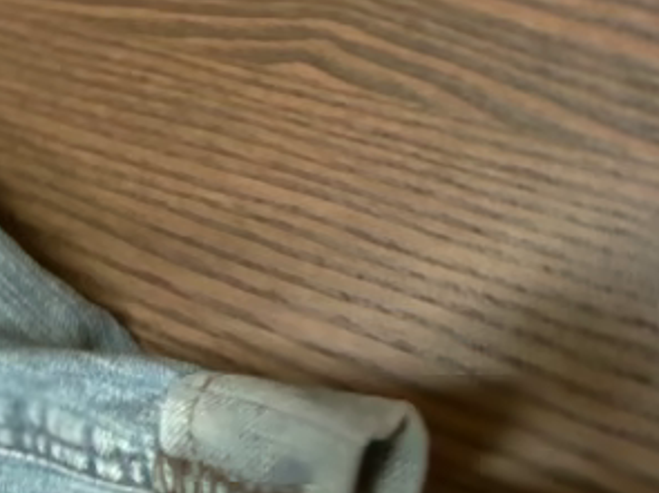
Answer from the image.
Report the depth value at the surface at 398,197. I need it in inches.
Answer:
5 inches
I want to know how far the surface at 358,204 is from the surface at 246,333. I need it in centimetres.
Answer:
3 centimetres
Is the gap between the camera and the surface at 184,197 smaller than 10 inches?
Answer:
Yes
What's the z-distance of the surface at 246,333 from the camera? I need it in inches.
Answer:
6 inches
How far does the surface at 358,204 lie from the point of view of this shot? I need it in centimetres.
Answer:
14 centimetres
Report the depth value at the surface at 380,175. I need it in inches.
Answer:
5 inches
